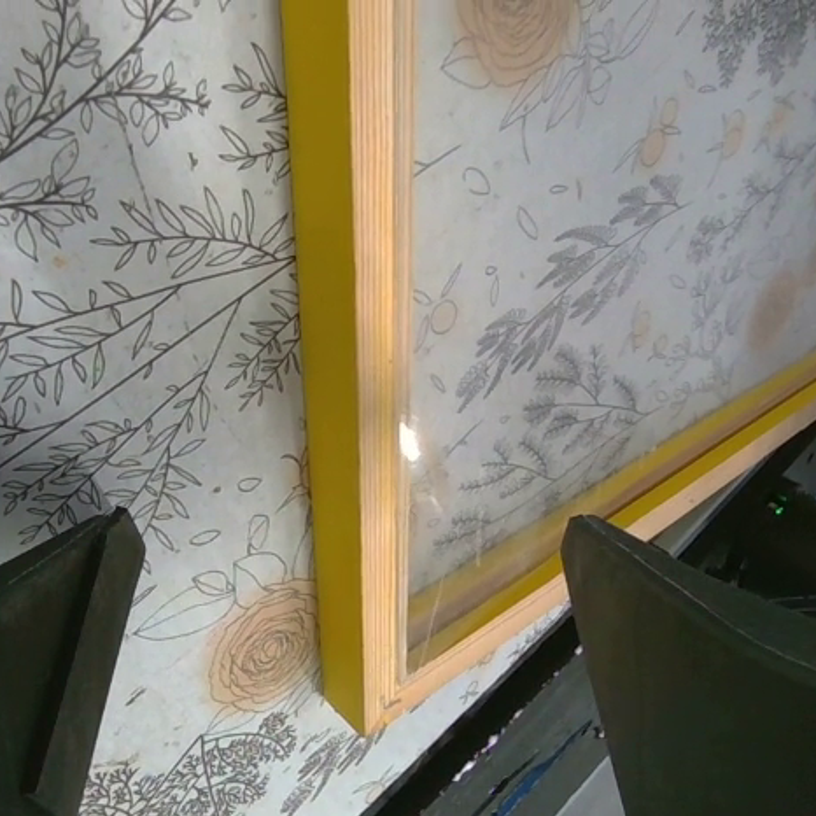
Distance from the claw tips to the pane is estimated at 16.6 cm.
